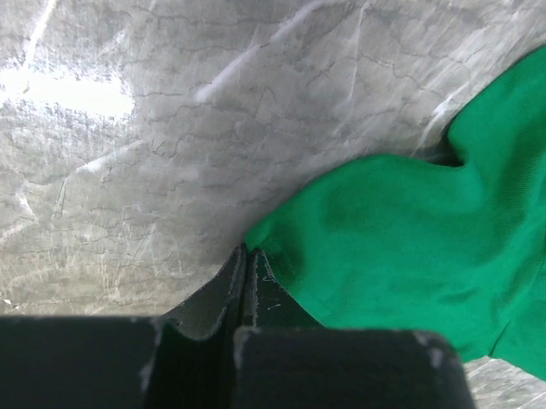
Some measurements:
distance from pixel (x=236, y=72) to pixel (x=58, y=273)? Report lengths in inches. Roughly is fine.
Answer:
about 4 inches
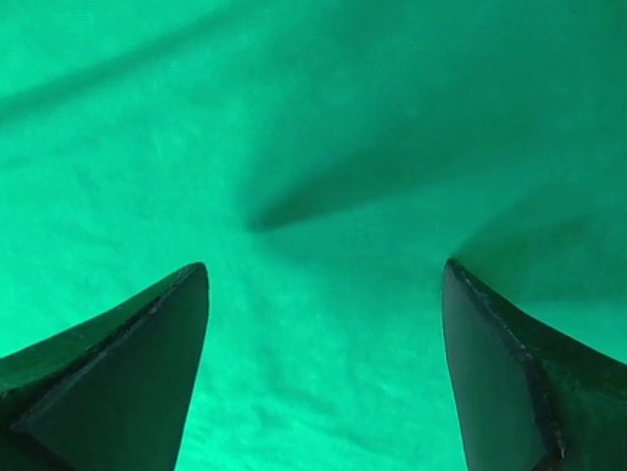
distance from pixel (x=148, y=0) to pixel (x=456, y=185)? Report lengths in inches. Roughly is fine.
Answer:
about 3 inches
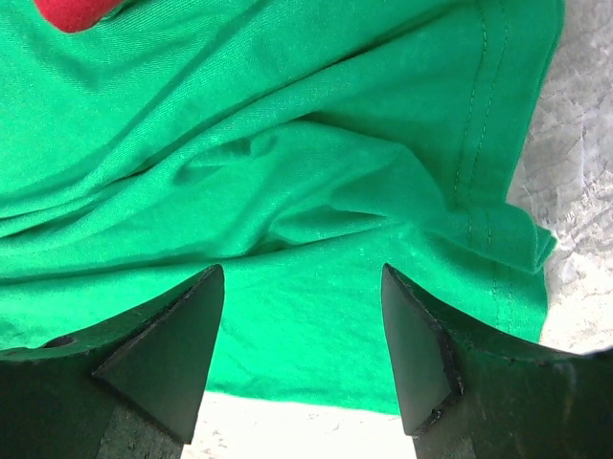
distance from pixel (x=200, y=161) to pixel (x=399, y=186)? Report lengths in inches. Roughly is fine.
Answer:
about 3 inches
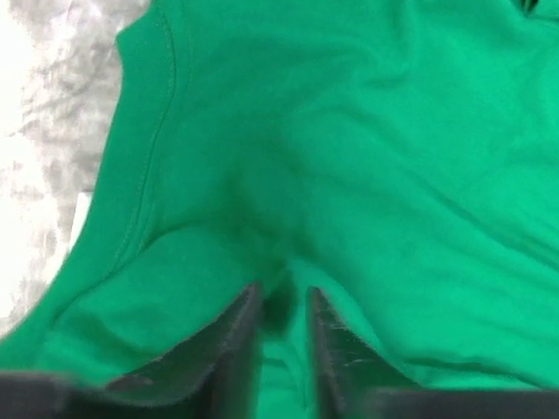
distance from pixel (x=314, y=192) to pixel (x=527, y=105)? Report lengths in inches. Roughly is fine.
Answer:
about 6 inches
